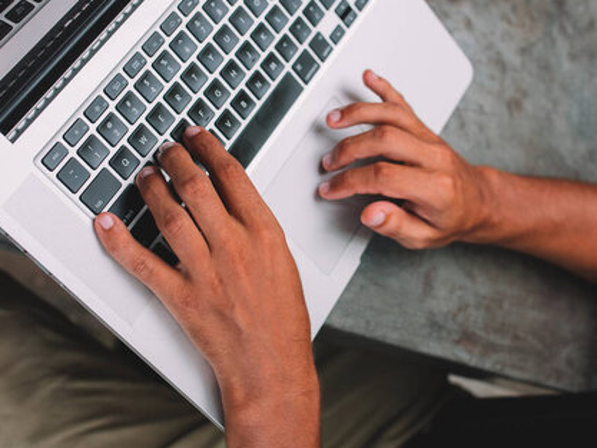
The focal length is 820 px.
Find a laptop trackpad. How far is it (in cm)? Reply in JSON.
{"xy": [305, 201], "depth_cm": 57.1}
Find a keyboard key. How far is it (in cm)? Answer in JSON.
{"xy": [267, 119], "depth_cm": 55.6}
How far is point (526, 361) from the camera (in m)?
0.706
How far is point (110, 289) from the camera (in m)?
0.490
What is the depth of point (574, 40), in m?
0.808
